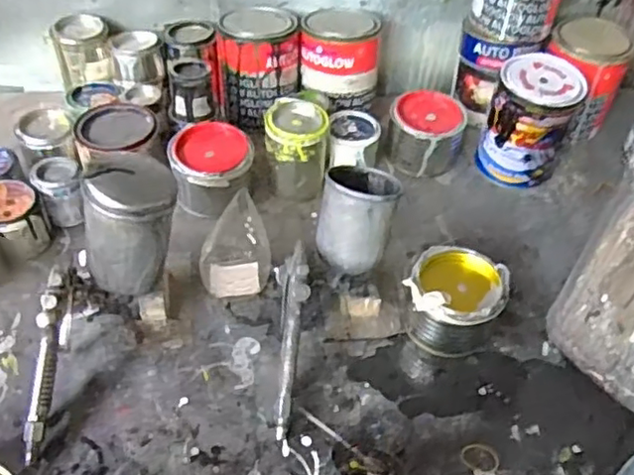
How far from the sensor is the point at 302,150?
2.489ft

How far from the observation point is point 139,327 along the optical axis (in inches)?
26.31

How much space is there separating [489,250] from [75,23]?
0.614 meters

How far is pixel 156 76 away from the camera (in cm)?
88.8

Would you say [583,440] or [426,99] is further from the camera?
[426,99]

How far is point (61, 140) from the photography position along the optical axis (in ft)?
2.630

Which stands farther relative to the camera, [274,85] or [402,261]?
[274,85]

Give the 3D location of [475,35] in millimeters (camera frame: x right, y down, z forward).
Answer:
(213, -264, 884)

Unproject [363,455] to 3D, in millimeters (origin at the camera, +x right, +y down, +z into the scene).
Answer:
(45, 211, 588)

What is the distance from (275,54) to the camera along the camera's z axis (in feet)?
2.828

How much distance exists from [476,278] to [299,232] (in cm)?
23.4

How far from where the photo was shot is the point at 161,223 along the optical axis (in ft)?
1.959

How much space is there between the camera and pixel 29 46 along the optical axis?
93.7 centimetres

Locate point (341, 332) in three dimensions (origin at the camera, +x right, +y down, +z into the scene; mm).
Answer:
(28, 107, 685)

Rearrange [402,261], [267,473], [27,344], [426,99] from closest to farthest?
[267,473]
[27,344]
[402,261]
[426,99]

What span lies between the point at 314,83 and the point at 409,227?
249 mm

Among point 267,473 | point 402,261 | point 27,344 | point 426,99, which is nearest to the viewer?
point 267,473

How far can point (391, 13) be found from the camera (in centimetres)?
95.3

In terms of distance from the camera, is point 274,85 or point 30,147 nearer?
point 30,147

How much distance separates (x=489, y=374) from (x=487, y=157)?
0.326 m

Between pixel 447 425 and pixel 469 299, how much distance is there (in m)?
0.130

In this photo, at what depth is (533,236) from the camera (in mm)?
817
